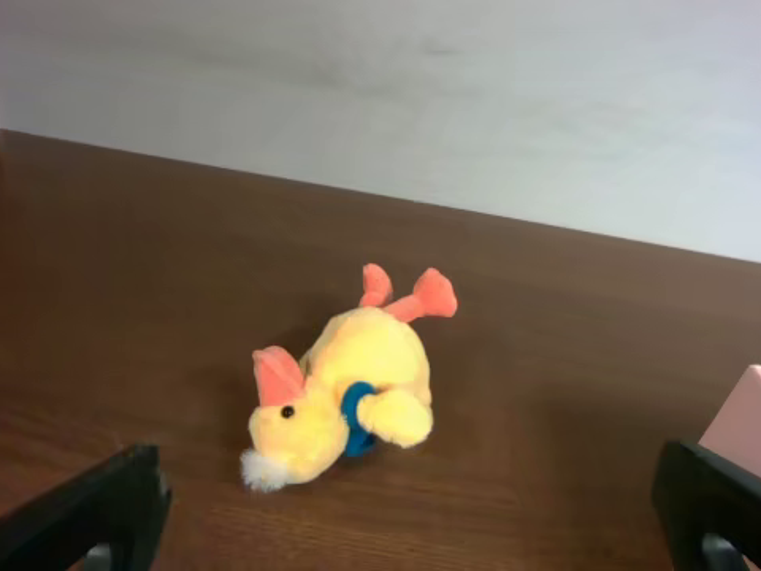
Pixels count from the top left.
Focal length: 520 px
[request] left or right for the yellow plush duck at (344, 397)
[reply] Left
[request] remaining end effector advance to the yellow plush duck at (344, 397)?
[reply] 15 cm
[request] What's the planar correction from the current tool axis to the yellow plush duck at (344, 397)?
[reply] Left: 4 cm, down: 10 cm
